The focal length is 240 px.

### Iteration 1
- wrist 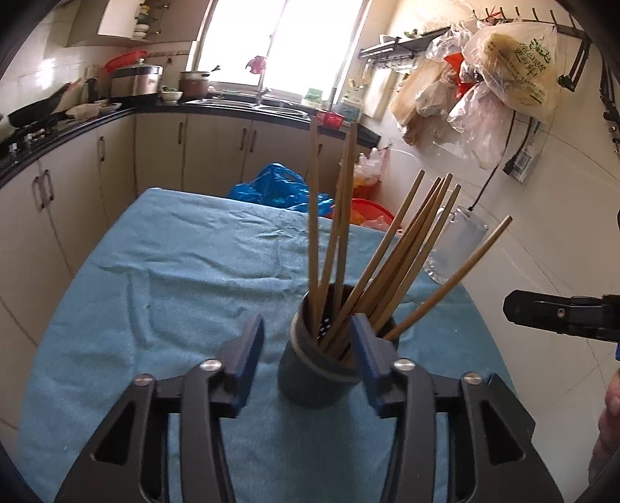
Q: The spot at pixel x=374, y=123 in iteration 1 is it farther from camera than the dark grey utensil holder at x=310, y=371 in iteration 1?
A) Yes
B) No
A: A) Yes
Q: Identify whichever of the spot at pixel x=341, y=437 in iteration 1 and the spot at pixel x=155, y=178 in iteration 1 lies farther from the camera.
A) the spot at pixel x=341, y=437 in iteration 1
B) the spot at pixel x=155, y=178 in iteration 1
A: B) the spot at pixel x=155, y=178 in iteration 1

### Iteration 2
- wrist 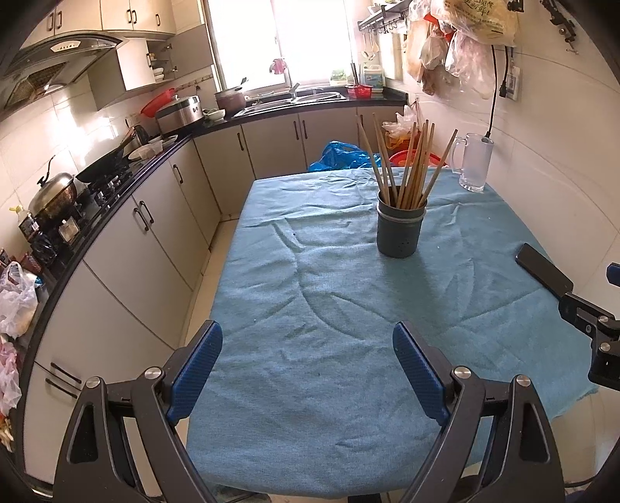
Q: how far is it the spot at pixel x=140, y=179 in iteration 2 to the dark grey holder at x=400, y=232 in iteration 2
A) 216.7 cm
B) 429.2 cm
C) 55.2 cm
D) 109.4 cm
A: D) 109.4 cm

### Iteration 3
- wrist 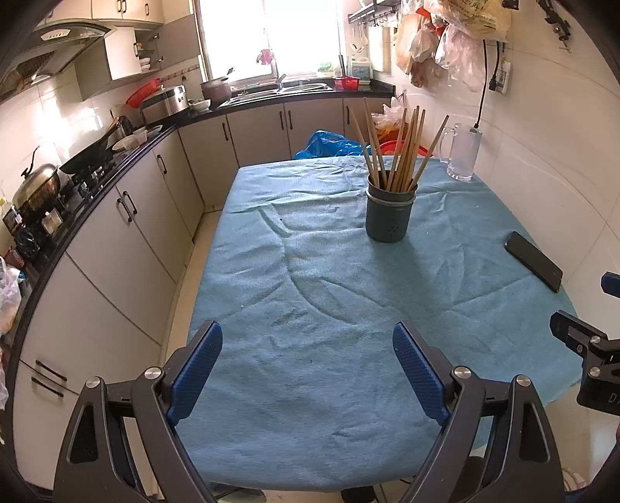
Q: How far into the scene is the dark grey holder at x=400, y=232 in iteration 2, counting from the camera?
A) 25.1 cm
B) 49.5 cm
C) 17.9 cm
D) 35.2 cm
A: D) 35.2 cm
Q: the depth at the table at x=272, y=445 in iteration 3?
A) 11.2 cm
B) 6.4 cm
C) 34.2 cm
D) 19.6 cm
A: D) 19.6 cm
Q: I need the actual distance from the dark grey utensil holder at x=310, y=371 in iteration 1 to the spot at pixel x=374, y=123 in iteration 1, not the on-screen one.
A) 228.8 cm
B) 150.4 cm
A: B) 150.4 cm
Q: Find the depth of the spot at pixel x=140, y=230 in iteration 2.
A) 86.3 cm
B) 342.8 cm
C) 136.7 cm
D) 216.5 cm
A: A) 86.3 cm
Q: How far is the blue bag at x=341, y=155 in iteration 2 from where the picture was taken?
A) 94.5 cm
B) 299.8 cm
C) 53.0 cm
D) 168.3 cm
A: A) 94.5 cm
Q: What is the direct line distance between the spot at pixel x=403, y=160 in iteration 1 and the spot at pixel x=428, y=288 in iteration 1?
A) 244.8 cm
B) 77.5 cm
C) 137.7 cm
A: B) 77.5 cm
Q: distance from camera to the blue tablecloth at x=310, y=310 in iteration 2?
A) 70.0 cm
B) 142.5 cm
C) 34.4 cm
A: C) 34.4 cm
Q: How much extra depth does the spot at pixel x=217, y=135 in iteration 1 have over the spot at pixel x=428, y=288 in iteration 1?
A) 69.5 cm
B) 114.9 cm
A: A) 69.5 cm
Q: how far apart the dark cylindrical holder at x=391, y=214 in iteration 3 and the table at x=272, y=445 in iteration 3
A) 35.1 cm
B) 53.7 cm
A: A) 35.1 cm
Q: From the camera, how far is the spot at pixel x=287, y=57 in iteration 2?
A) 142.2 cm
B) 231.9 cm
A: A) 142.2 cm
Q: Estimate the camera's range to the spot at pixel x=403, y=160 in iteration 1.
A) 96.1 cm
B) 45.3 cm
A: A) 96.1 cm
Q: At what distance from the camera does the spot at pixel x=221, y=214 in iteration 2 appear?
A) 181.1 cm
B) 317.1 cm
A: A) 181.1 cm
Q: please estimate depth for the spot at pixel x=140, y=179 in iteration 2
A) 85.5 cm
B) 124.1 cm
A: A) 85.5 cm
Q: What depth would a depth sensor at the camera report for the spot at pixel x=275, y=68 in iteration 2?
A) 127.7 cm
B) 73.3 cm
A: A) 127.7 cm
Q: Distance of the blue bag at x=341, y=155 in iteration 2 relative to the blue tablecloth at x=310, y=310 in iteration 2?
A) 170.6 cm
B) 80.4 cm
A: B) 80.4 cm
